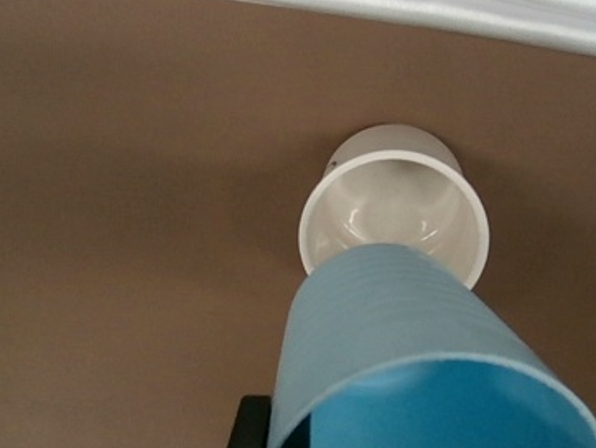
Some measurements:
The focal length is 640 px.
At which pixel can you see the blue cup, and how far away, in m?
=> 442,378, 0.21 m
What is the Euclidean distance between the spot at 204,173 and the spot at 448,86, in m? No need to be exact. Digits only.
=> 0.16
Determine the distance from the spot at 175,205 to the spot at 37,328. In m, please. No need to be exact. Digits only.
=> 0.15
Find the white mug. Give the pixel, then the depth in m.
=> 394,210, 0.39 m
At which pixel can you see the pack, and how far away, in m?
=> not found
